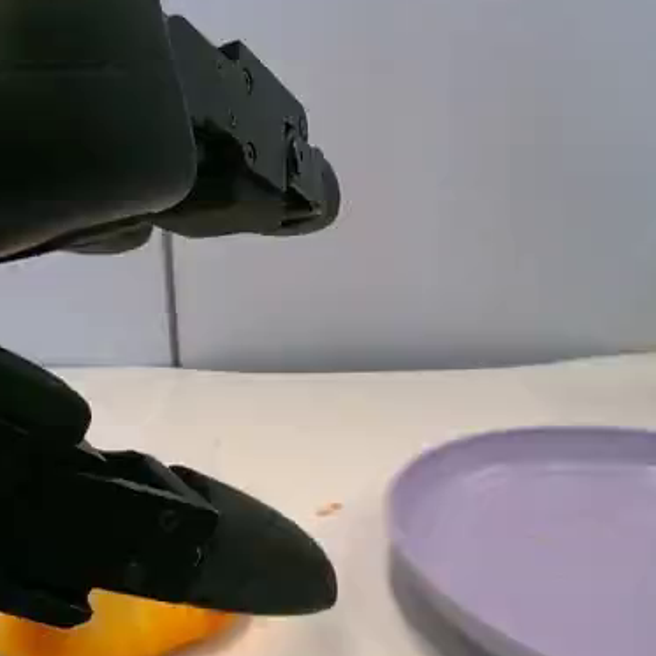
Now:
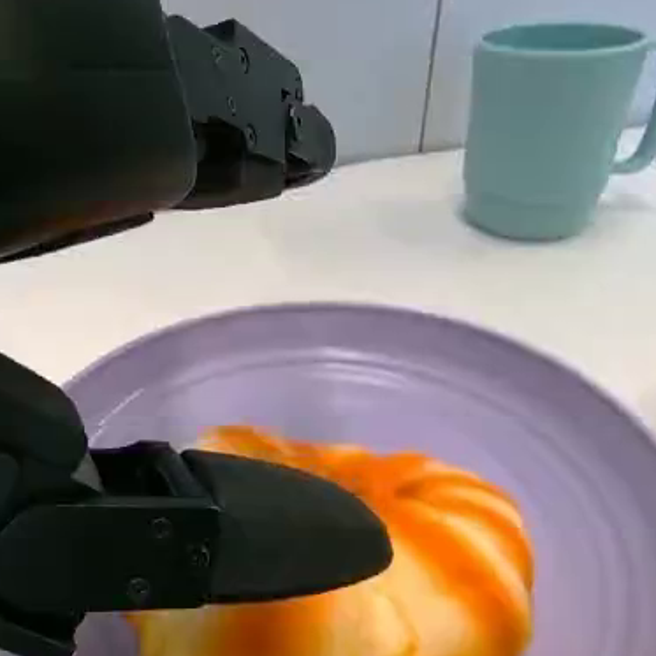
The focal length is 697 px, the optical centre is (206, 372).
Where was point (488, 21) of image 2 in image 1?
out of view
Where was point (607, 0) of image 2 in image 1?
out of view
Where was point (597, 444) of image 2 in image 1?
out of view
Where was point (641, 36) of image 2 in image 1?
out of view
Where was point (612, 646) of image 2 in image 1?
out of view
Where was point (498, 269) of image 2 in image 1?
out of view
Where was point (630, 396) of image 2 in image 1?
out of view
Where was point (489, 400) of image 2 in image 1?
out of view
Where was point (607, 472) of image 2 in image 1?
out of view
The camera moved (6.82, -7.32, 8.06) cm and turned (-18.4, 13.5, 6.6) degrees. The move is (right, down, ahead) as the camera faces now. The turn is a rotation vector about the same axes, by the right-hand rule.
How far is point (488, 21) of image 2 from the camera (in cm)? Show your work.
Match in image 1: out of view, so can't triangulate
Estimated depth ~ 39.5 cm
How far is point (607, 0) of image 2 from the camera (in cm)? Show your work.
Match in image 1: out of view, so can't triangulate
Estimated depth ~ 39.8 cm
